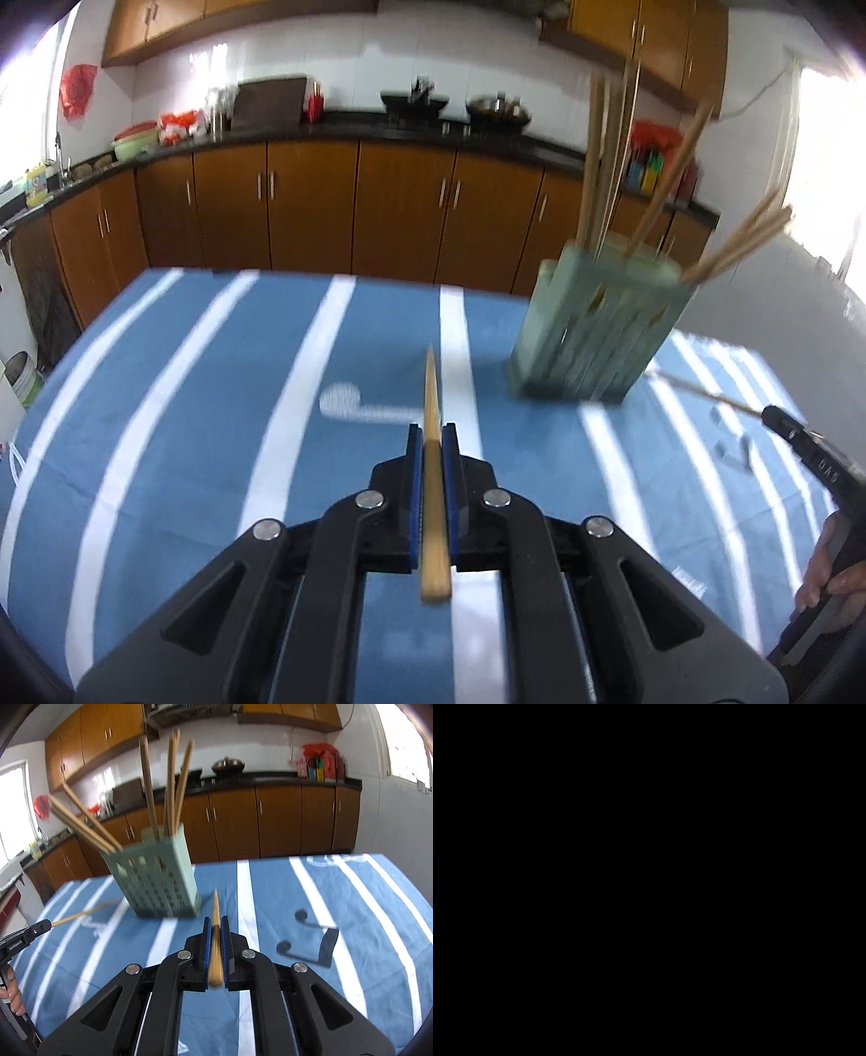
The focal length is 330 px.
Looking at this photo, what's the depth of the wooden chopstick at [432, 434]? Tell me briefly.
I'd estimate 126 millimetres.
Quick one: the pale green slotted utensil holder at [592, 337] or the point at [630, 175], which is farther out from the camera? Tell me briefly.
The point at [630, 175] is further.
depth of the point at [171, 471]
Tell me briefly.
I'd say 172 millimetres.
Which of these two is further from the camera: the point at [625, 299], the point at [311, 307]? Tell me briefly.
The point at [311, 307], it's more distant.
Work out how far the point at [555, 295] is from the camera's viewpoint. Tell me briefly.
It's about 228 millimetres away.
